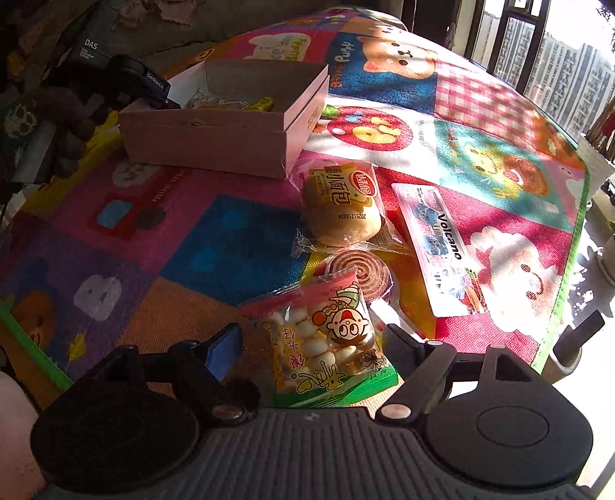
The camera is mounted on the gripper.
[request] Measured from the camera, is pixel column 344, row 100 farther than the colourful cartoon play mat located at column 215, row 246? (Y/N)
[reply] Y
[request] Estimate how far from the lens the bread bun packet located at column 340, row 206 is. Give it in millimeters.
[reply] 196 mm
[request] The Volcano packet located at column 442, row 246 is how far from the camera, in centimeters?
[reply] 19.4 cm
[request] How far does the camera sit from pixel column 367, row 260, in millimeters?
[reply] 194 mm
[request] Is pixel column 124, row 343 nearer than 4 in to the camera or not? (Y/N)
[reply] N
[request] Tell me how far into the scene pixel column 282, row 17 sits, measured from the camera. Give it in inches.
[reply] 40.5 in
